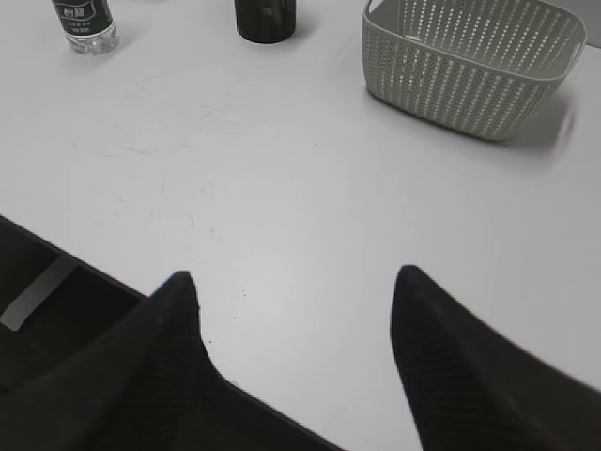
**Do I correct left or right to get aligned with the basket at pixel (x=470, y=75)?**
I'm going with right.

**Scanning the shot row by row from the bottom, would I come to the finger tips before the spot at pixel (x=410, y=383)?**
No.

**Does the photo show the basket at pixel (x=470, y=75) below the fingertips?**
No.

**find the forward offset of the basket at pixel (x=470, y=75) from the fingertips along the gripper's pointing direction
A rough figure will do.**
Still 33 cm.

